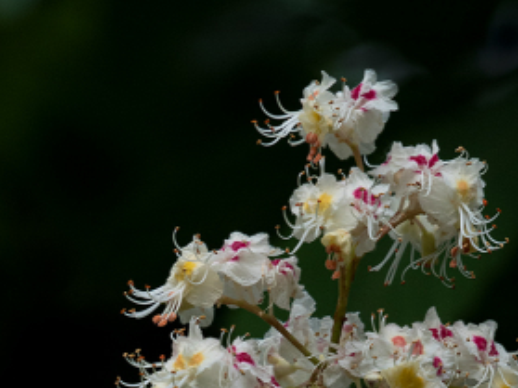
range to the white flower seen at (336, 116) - 0.47 meters
